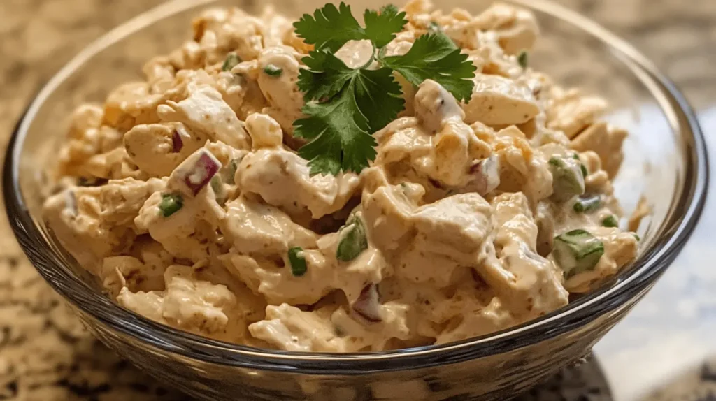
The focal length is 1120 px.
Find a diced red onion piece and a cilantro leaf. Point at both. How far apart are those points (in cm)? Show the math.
Diced red onion piece: pixel (201, 172), depth ≈ 29.9 cm
Cilantro leaf: pixel (344, 114), depth ≈ 31.2 cm
Gap in the image plane ≈ 4.1 cm
Depth gap = 31.2 − 29.9 = 1.3 cm
Straight-line distance = √(gap in the image plane² + depth gap²) = √(4.1² + 1.3²) = 4.3 cm
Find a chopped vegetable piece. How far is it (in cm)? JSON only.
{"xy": [577, 251], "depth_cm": 30.5}
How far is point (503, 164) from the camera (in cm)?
31.4
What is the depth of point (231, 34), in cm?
35.8
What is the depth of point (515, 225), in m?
0.301
